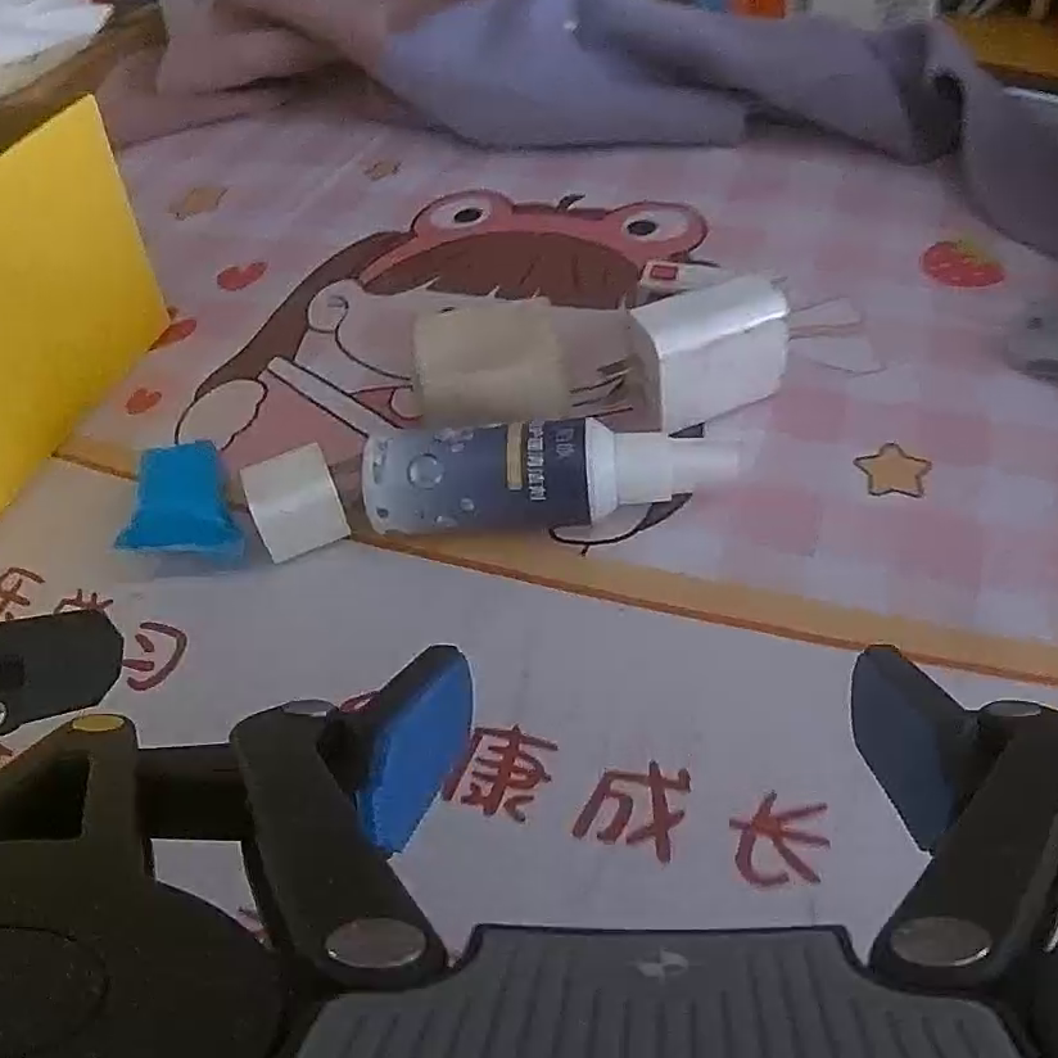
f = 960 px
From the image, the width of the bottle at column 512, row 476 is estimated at 32 millimetres.
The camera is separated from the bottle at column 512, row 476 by 282 millimetres.
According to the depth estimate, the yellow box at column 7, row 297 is 298 millimetres from the camera.
